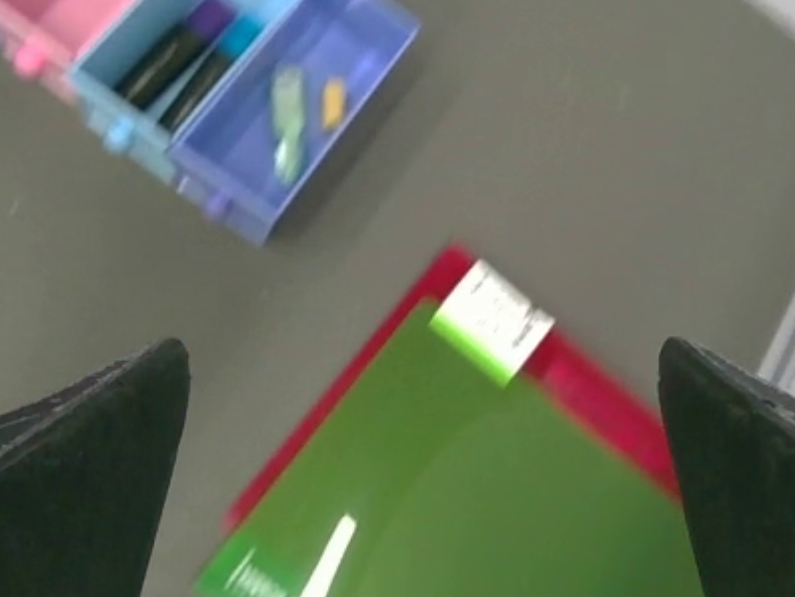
Input: For alignment with the green notebook at (453,563), is a left correction of the hand required?
Output: no
Input: how far ahead of the gripper tips is the green notebook at (453,563) along its axis
Give it in inches. Leave out the unit.
Output: 3.7
